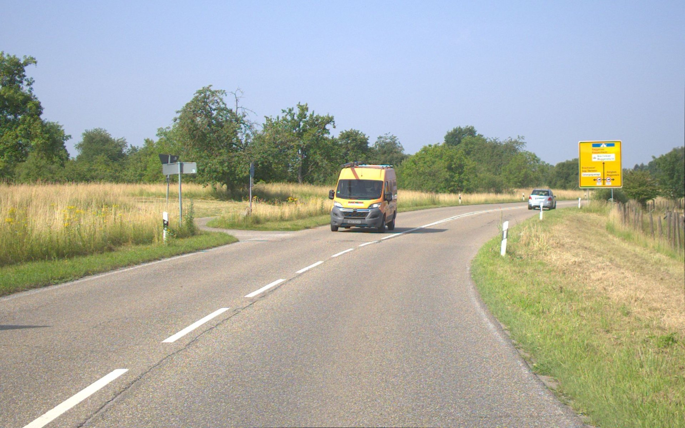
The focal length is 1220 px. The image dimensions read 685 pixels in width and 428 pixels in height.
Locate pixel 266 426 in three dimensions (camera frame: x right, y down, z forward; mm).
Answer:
(-484, 1420, 8050)

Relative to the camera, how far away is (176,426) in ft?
26.7

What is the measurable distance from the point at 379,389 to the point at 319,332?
397cm

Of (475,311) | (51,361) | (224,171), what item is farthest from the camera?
(224,171)

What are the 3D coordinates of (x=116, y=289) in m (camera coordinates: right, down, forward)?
(-3.60, 1.27, 19.64)

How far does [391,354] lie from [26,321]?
5.23m

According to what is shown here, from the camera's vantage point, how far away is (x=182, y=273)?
77.3 feet

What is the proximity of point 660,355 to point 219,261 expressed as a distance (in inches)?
680

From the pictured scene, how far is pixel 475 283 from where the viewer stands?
72.0 ft

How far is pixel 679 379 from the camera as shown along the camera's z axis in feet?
33.1

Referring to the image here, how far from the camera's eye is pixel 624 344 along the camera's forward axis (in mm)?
12371

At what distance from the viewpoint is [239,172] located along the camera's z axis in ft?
252

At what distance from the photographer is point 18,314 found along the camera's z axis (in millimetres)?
15698

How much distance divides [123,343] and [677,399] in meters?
6.17

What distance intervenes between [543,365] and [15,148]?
5567 cm

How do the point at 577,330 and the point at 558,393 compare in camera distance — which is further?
the point at 577,330

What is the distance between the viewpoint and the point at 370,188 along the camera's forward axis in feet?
159

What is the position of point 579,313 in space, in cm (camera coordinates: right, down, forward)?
(295, 127, 1503)

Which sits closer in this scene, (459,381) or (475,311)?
(459,381)

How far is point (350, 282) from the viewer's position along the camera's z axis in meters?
22.1

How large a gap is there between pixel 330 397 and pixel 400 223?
40.8m

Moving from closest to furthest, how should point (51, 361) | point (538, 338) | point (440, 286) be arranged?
point (51, 361)
point (538, 338)
point (440, 286)

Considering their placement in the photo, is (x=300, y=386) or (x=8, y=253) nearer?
(x=300, y=386)
